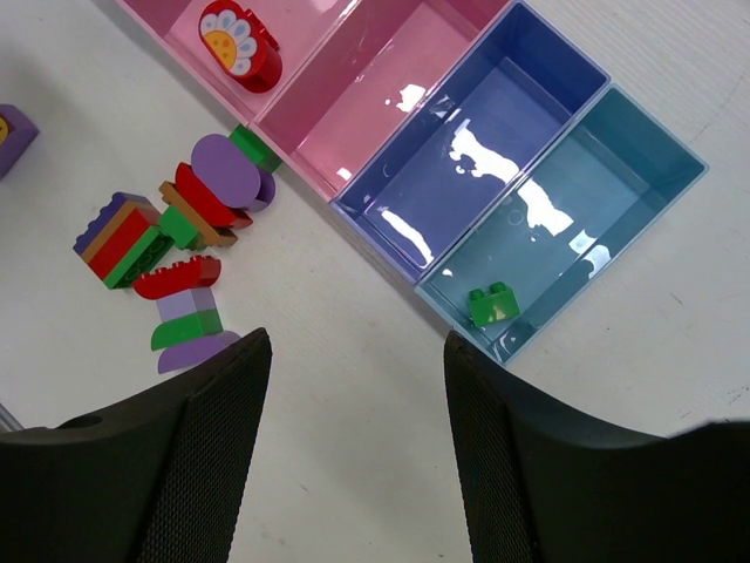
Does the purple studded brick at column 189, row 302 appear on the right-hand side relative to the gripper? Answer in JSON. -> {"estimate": false}
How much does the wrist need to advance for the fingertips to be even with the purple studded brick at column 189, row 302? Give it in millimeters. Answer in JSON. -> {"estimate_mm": 135}
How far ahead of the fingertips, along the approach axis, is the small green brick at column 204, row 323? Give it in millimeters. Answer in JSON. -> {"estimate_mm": 124}
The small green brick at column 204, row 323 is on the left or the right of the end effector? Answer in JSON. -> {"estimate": "left"}
